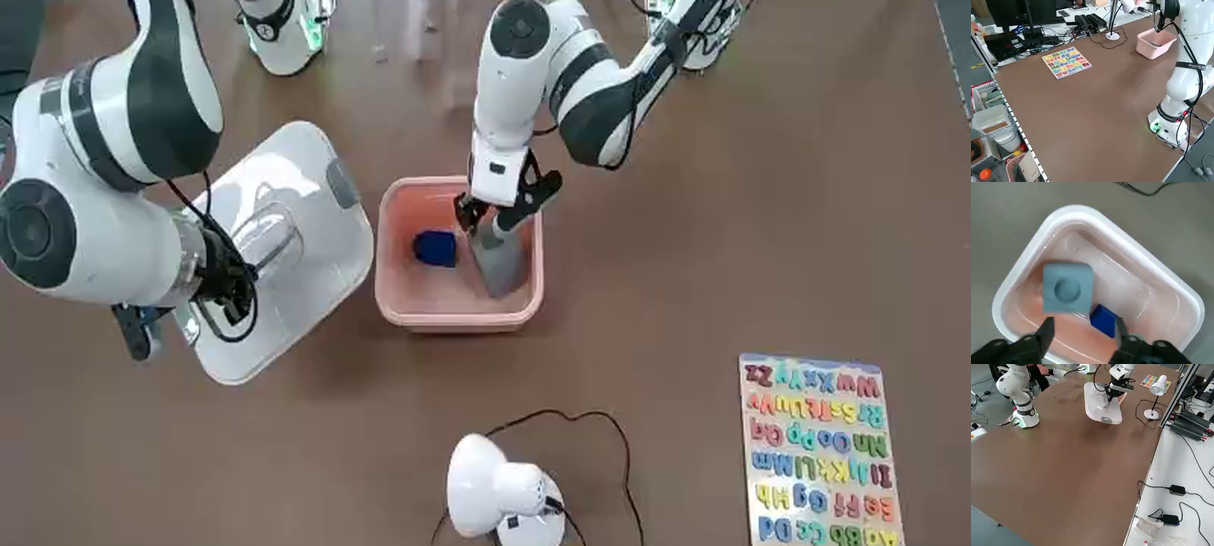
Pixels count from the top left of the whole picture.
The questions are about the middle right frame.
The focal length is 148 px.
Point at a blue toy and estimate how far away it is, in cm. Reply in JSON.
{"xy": [1103, 320], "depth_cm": 36.0}
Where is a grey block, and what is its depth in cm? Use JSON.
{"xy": [1067, 288], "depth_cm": 31.2}
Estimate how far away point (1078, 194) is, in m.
0.333
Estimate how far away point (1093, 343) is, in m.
0.359
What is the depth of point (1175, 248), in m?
0.389
